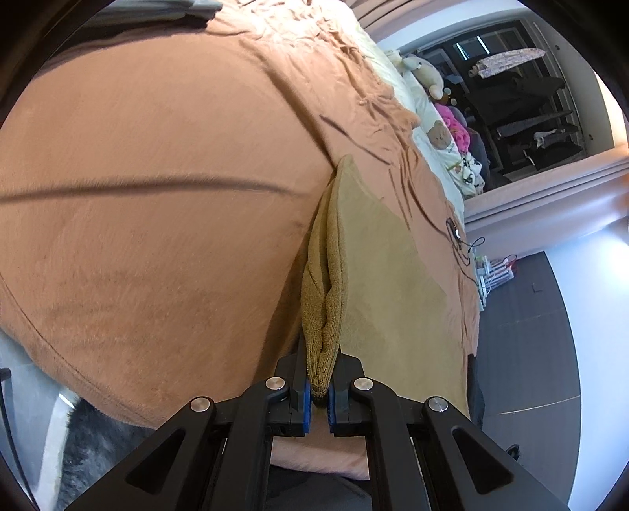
<question>The spot at x=517, y=306 closer than the orange-brown bedspread at x=157, y=197? Yes or no?</question>
<answer>no</answer>
<question>Need to know how much deeper the spot at x=131, y=271 is than the spot at x=295, y=403.</question>
<answer>by 3 centimetres</answer>
<question>Check whether the spot at x=448, y=90 lies at a greater depth than the spot at x=138, y=197. Yes or no?</question>
<answer>yes</answer>
<question>What's the camera's distance to the spot at x=483, y=269?</question>
<answer>I'd say 153 centimetres.</answer>
